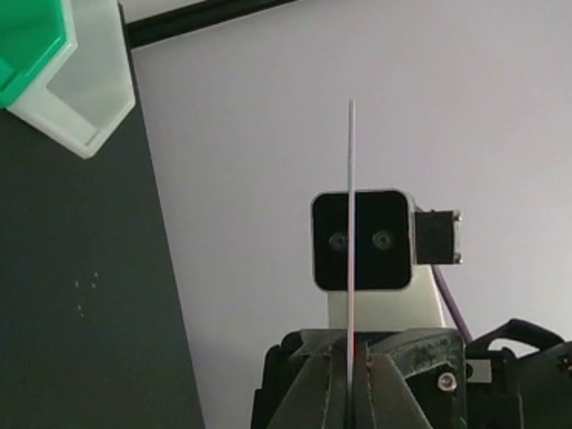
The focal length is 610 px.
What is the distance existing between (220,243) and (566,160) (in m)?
0.496

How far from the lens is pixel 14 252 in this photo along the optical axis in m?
0.458

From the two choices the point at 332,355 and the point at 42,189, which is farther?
the point at 42,189

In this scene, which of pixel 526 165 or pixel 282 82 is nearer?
pixel 526 165

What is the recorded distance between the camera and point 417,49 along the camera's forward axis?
2.875ft

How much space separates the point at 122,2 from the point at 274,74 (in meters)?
0.249

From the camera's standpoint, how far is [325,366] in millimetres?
85

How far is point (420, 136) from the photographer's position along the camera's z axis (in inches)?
33.29

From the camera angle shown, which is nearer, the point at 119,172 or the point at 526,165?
the point at 119,172

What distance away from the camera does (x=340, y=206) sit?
24.8 centimetres

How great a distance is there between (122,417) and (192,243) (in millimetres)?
343

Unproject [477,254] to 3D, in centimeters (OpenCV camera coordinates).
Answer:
(25.7, 5.4, 79.5)

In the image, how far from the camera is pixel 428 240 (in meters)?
0.245

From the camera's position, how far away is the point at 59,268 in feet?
1.681

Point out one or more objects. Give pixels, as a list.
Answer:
- card (351,200)

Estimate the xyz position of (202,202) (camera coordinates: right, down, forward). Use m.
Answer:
(-0.118, -0.019, 0.879)

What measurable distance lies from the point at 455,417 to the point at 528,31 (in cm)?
79.6

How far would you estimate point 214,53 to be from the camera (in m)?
0.934
